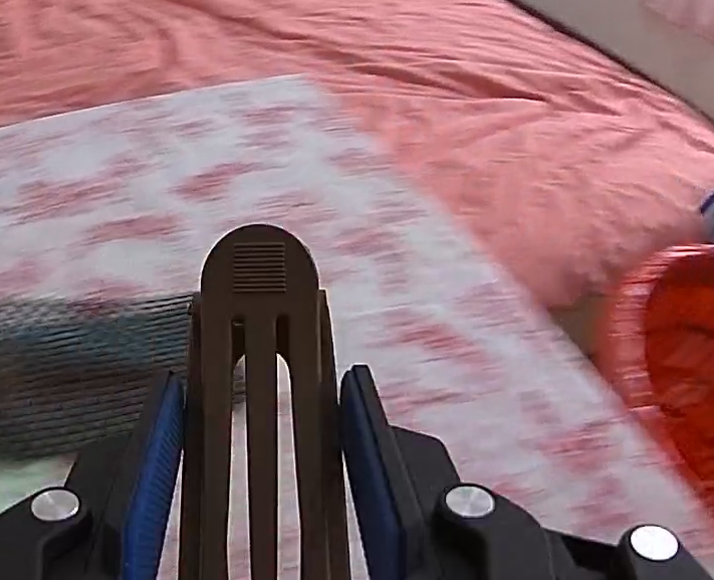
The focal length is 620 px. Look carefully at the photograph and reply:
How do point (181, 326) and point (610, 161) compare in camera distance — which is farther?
point (610, 161)

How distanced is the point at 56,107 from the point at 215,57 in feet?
1.08

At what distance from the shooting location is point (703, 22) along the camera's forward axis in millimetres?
2106

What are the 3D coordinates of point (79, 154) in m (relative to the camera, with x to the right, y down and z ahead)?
(-0.190, -0.093, 0.390)

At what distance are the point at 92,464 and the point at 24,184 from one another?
13.39 inches

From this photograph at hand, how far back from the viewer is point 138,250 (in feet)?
1.11

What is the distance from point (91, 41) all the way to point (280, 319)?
1.19m

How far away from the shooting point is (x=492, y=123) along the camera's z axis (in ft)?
3.40

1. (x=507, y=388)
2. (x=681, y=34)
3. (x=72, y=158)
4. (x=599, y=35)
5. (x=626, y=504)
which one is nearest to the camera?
(x=626, y=504)

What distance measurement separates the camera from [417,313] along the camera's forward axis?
34.3 centimetres

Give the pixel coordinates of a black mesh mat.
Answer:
[57,373]

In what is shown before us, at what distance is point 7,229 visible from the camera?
32.9cm

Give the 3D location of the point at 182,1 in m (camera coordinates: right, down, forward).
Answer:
(-0.397, -0.677, 1.300)

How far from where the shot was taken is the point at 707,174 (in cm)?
106.4

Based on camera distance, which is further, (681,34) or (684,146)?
(681,34)

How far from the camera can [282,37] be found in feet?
4.00

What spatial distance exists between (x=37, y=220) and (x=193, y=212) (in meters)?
0.10

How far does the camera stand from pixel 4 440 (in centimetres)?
23.2
